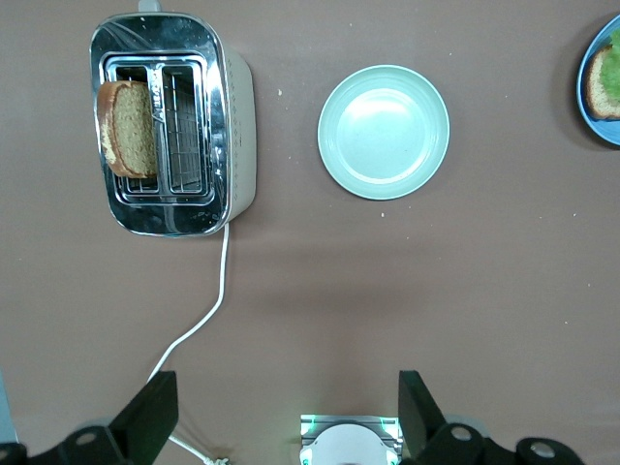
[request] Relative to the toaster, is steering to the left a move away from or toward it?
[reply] toward
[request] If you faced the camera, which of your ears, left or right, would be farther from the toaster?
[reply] left
